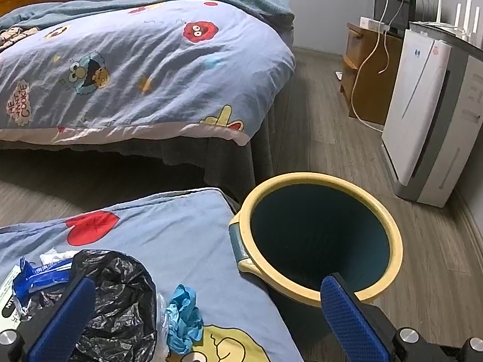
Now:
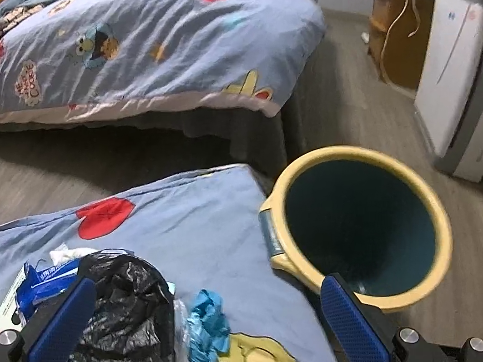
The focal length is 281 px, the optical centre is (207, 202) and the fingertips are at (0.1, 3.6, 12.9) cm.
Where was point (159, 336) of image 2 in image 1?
[143, 318]
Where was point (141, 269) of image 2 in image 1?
[128, 264]
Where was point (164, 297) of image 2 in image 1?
[148, 285]
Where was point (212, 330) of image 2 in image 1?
[187, 320]
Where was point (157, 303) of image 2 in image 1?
[142, 291]
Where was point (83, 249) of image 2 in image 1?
[72, 252]
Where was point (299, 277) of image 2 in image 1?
[264, 278]
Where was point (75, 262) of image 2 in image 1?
[67, 260]
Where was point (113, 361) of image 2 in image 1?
[102, 339]
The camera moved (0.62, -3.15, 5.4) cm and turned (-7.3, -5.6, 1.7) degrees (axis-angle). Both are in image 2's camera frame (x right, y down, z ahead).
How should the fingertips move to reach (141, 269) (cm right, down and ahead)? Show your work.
Same point in image 1: (128, 264)
Lens distortion: small
Without the rotation = (128, 264) rotated by (7.3, 5.6, -1.7) degrees = (159, 228)
Parallax in y = 228 - 269 = -41 px
Pixels from centre = 228 - 202 = 26 px
Depth = (focal length * move down - pixels from centre * move ahead) / parallax = (281 * (-3.15) - 26 * 5.4) / (-41) = (-885.15 - 140.4) / (-41) = -1025.55 / (-41) = 25.0 cm
Right of the camera: about -6.1 cm
Down from the camera: about 6.2 cm
Offset = (right, down, depth) - fingertips = (-6.1, 6.2, 25.0) - (0.1, 3.6, 12.9) = (-6.2, 2.6, 12.1) cm
If I closed now, would that point be between the fingertips? no
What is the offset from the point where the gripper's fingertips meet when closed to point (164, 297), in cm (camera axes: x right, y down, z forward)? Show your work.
Same point in image 1: (148, 285)
Lens distortion: small
Without the rotation = (148, 285) rotated by (7.3, 5.6, -1.7) degrees = (179, 248)
Parallax in y = 248 - 297 = -49 px
Pixels from centre = 248 - 202 = 46 px
Depth = (focal length * move down - pixels from centre * move ahead) / parallax = (281 * (-3.15) - 46 * 5.4) / (-49) = (-885.15 - 248.4) / (-49) = -1133.55 / (-49) = 23.1 cm
Right of the camera: about -3.7 cm
Down from the camera: about 8.2 cm
Offset = (right, down, depth) - fingertips = (-3.7, 8.2, 23.1) - (0.1, 3.6, 12.9) = (-3.8, 4.6, 10.2) cm
If I closed now, would that point be between the fingertips? no
